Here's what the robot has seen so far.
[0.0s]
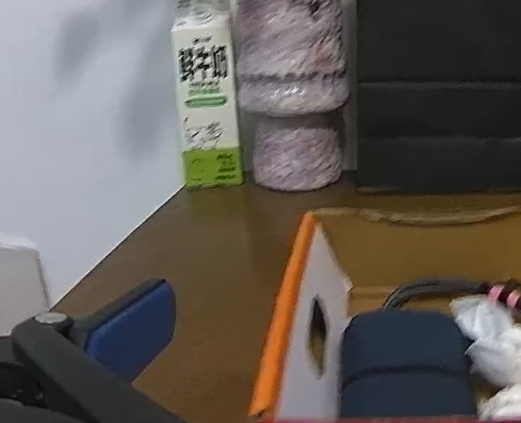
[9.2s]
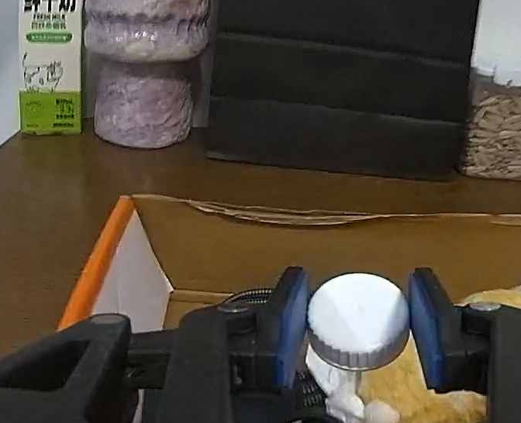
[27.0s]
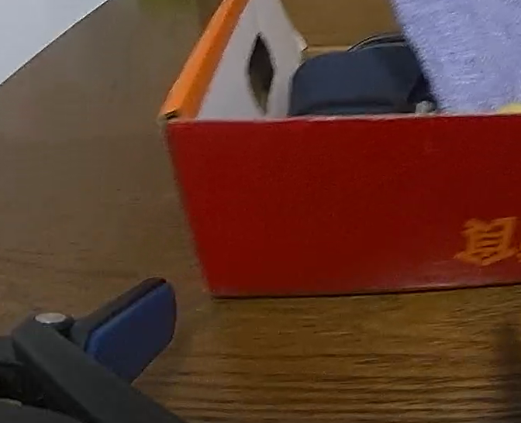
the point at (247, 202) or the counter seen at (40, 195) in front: point at (247, 202)
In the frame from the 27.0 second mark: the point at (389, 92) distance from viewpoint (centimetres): 24.7
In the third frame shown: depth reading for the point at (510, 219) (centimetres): 17.0
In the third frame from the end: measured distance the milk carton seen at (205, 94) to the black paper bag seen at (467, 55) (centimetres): 31.4
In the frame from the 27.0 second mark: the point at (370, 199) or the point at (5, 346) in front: point at (5, 346)
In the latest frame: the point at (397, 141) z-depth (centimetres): 15.6
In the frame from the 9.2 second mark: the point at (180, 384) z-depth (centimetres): 8.0
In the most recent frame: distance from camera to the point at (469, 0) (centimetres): 23.8
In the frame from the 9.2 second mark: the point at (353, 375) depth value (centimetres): 25.5
